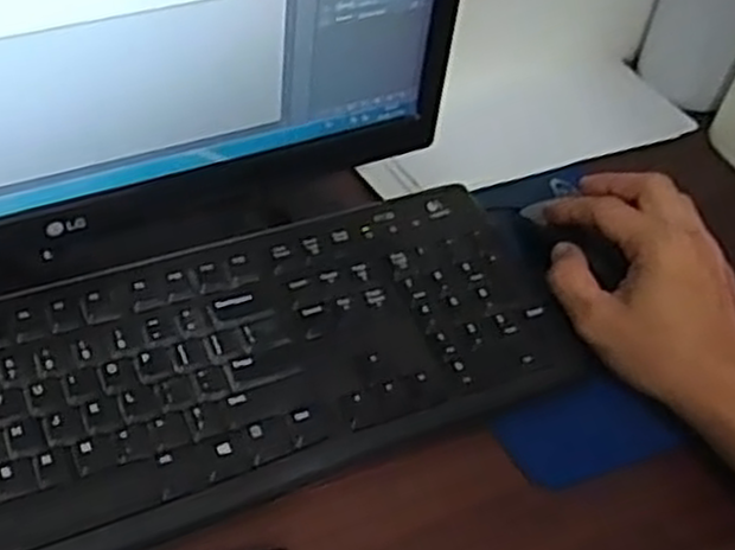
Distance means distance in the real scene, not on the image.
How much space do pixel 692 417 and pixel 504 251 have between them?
0.137 m

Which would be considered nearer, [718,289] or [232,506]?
[232,506]

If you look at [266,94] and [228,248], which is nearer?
[266,94]

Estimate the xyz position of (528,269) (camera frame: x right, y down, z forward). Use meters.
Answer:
(0.092, -0.004, 0.559)

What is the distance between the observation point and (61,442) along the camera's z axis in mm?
431

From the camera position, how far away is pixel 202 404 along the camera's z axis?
1.506 feet

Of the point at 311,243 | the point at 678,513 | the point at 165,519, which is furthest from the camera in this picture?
the point at 311,243

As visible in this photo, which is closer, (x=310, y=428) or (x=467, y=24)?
(x=310, y=428)

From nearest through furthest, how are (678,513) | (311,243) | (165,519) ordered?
(165,519), (678,513), (311,243)

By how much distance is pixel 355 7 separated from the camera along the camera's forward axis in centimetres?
45.2

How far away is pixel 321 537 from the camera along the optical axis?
43.9 centimetres

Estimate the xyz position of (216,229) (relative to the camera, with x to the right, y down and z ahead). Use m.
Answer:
(-0.099, -0.030, 0.587)

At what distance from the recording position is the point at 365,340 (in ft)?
1.649

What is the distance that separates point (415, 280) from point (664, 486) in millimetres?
165

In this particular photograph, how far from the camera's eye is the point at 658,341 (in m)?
0.509

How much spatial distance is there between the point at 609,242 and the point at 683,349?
0.236 feet

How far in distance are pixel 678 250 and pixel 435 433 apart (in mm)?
162

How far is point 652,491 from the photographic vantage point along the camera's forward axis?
1.586 ft

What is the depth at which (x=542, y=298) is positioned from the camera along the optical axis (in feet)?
1.775

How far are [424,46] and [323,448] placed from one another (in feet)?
0.711

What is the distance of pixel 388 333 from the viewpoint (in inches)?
20.02

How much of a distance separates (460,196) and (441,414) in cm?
15.5

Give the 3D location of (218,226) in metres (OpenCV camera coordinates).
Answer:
(-0.097, -0.031, 0.588)
